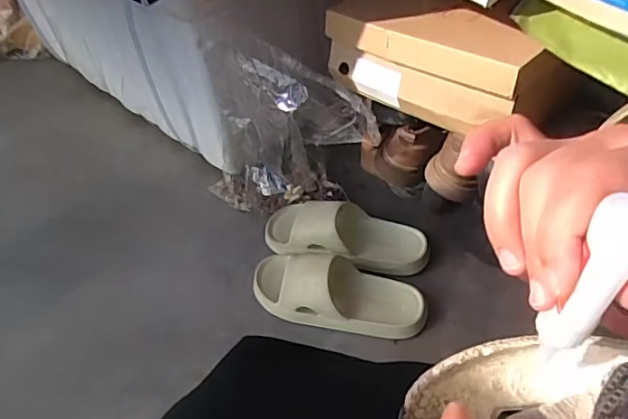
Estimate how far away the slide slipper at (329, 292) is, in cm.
77.2
